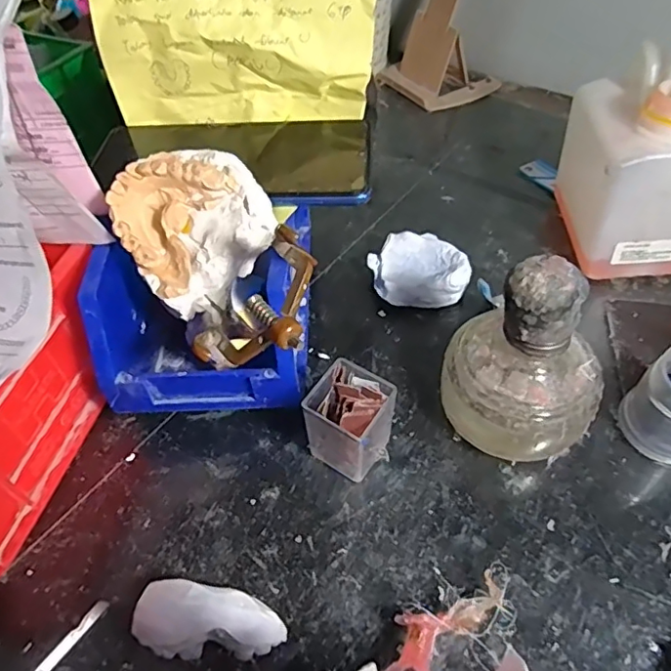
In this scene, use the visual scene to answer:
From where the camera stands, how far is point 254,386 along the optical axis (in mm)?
280

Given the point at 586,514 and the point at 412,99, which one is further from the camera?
the point at 412,99

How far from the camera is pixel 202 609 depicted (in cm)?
23.1

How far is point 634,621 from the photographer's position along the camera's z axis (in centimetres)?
24.2

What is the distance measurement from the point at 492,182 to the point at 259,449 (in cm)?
28.7

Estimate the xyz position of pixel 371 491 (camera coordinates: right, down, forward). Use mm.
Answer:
(18, 79, 284)

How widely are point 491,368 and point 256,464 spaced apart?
0.432 feet

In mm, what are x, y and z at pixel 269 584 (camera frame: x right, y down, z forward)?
(-31, 115, 259)

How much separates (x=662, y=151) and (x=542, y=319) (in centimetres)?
13.9

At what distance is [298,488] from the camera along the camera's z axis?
28.8 centimetres

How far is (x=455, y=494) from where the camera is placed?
0.922ft

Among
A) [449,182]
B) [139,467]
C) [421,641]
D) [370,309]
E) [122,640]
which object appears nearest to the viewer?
[421,641]

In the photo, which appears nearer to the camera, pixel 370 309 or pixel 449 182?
pixel 370 309

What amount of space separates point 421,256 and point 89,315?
21.0cm

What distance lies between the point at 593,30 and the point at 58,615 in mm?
576

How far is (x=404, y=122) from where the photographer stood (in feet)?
1.66

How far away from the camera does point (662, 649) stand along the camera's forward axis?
234 millimetres

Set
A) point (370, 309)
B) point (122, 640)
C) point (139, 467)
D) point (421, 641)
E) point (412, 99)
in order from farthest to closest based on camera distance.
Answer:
point (412, 99), point (370, 309), point (139, 467), point (122, 640), point (421, 641)

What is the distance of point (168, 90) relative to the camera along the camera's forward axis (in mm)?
327

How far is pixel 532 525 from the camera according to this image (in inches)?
10.65

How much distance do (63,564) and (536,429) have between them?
0.770 ft

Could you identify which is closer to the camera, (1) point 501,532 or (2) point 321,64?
(1) point 501,532

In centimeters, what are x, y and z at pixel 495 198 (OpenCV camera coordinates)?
(12.4, -10.6, 43.2)
